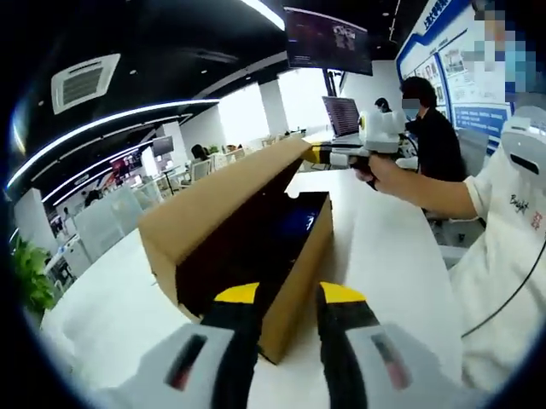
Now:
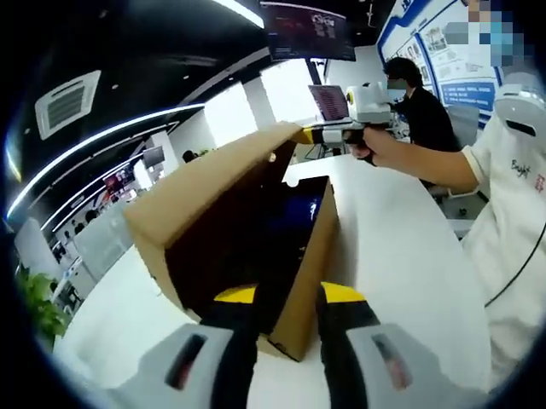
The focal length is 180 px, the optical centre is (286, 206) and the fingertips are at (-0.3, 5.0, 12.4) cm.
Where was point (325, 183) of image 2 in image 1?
[324, 199]
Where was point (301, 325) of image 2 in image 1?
[282, 329]
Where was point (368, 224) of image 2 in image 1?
[363, 241]
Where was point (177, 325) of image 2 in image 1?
[174, 322]
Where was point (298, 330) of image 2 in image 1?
[278, 333]
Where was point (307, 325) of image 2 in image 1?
[288, 329]
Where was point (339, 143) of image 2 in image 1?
[345, 166]
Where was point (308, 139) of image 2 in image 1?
[315, 158]
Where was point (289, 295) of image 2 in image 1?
[274, 302]
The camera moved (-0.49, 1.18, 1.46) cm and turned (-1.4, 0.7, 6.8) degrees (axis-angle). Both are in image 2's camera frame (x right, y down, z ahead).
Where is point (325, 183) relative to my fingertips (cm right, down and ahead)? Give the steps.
Match in image 1: (324, 199)
Lens distortion: small
Without the rotation = (324, 199) rotated by (1.4, -0.7, -6.8) degrees = (320, 190)
Parallax in y = 190 - 183 = 7 px, too small to triangulate
Depth by eye ≈ 33.5 cm
Right of the camera ≈ 7.5 cm
Down from the camera ≈ -4.4 cm
Offset = (right, down, depth) - fingertips = (7.5, -4.4, 33.5) - (-0.3, 5.0, 12.4) = (7.8, -9.4, 21.1) cm
Would closing now pinch that exact spot? no
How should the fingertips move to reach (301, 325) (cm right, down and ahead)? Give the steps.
Match in image 1: (282, 329)
Lens distortion: too large to triangulate
Depth by eye ≈ 15.5 cm
Right of the camera ≈ 1.6 cm
Down from the camera ≈ 12.2 cm
Offset = (right, down, depth) - fingertips = (1.6, 12.2, 15.5) - (-0.3, 5.0, 12.4) = (1.9, 7.2, 3.1) cm
Would closing now pinch that exact spot? no
